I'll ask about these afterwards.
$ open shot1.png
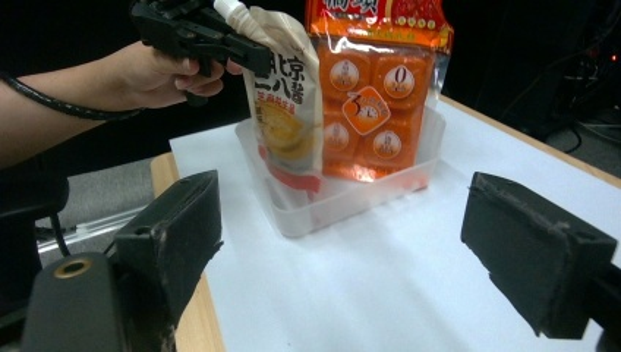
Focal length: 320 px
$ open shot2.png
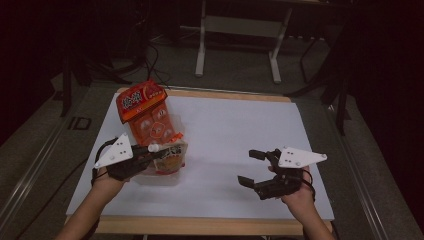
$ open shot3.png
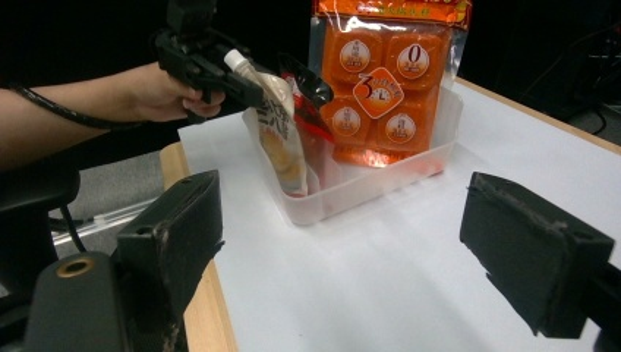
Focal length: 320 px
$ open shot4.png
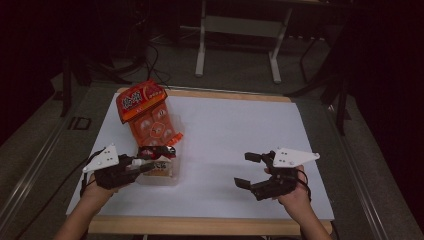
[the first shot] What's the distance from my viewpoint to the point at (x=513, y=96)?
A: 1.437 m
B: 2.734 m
A

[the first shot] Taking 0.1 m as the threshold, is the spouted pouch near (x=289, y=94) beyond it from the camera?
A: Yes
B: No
A

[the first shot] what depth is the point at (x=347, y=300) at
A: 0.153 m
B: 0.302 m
B

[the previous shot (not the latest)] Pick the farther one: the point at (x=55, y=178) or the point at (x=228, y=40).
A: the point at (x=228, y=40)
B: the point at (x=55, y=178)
B

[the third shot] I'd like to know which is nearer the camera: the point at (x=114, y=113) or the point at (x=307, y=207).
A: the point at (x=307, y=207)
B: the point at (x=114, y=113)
A

